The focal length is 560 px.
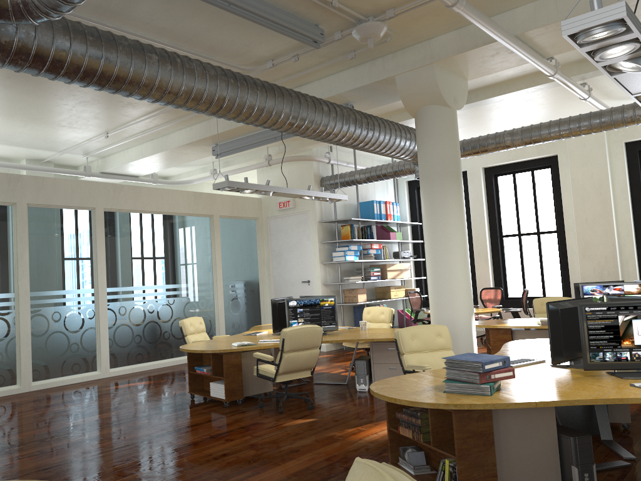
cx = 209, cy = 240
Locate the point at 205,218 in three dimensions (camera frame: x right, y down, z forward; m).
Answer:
(-0.10, -0.46, 11.93)

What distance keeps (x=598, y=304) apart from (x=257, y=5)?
3.98m

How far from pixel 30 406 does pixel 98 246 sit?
3176mm

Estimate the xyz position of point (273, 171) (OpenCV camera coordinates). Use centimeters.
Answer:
(149, -160, 1287)

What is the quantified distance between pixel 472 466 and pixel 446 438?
31cm

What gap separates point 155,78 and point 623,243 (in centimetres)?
1071

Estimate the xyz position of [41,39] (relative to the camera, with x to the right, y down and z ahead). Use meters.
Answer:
(-1.29, -1.53, 4.24)

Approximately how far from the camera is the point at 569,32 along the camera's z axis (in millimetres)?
3120

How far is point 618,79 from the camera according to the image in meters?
3.97

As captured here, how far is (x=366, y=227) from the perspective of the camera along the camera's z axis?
491 inches

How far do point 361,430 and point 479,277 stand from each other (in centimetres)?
883

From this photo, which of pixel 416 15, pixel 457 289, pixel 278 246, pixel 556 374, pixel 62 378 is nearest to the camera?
pixel 556 374

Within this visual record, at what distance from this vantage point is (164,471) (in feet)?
15.6

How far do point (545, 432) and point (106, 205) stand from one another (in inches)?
309

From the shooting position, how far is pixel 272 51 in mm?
6983

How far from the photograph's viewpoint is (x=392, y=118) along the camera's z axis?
33.2 feet

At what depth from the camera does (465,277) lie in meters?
6.94

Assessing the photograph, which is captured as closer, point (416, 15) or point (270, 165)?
point (416, 15)

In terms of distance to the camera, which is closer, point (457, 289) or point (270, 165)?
point (457, 289)

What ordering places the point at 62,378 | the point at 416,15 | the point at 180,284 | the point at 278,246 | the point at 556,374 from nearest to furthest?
1. the point at 556,374
2. the point at 416,15
3. the point at 62,378
4. the point at 180,284
5. the point at 278,246

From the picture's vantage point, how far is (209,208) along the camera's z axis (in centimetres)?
1193

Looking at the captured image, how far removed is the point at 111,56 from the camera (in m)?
4.67

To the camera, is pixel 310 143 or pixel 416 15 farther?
pixel 310 143
